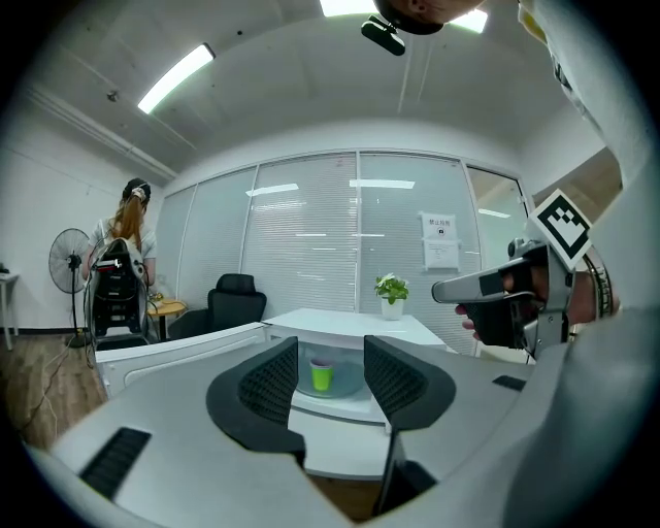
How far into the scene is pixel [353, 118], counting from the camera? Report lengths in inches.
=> 58.9 inches
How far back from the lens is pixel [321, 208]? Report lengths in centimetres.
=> 138.6 centimetres
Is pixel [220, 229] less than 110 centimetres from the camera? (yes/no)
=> No
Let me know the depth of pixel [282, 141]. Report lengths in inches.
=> 62.0 inches
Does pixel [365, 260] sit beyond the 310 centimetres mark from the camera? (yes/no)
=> No
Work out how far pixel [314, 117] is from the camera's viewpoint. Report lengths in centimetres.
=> 157.2 centimetres
